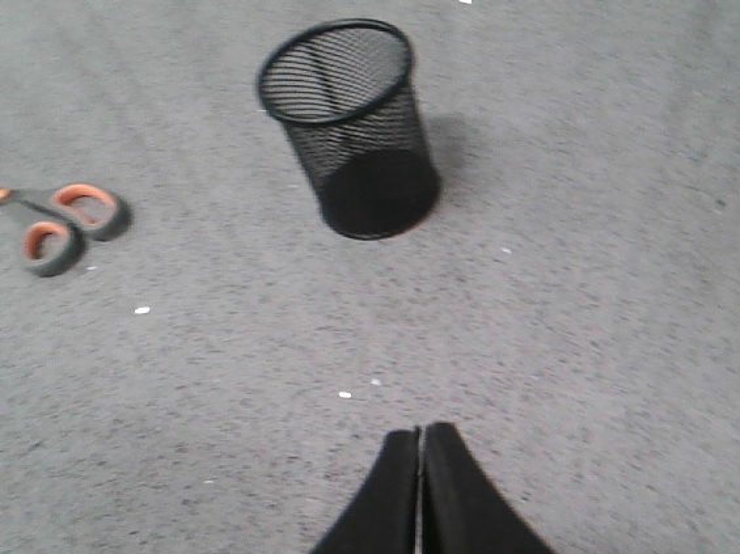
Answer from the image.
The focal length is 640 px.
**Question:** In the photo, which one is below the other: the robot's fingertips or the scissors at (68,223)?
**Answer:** the robot's fingertips

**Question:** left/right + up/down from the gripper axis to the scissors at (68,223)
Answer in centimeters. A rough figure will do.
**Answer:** left: 25, down: 4

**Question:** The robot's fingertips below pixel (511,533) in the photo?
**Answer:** no

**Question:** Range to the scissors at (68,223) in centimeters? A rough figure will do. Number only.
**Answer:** 46

